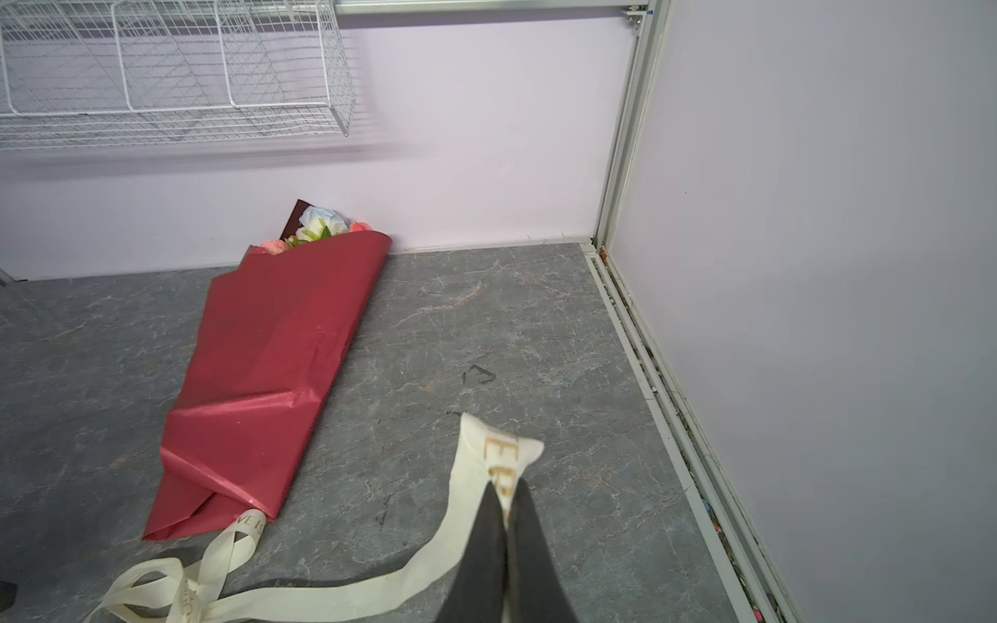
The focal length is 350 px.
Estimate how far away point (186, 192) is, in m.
0.626
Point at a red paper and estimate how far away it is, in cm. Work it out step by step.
Location: (285, 308)
Edges: (193, 357), (320, 409)
Size in pixels = sqrt((320 - 193)^2 + (409 - 357)^2) = 137 px
Real size ≈ 19.2 cm
Distance = focal length * real size / size in pixels = 350 * 19.2 / 137 = 49.1 cm
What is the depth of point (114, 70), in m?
0.506
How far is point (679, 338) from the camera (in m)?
0.552
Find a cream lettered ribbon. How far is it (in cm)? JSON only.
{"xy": [282, 604], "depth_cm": 34.2}
